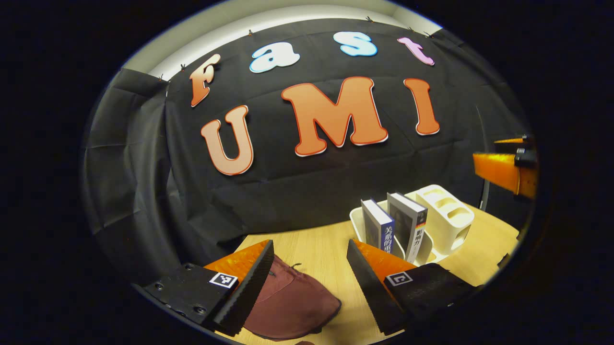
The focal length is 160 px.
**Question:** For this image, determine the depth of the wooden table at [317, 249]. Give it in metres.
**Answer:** Approx. 0.536 metres.

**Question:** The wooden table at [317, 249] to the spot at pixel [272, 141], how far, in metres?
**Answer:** Approx. 0.508 metres.

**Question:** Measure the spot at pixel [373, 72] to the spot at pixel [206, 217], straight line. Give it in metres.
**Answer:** Approx. 1.131 metres.

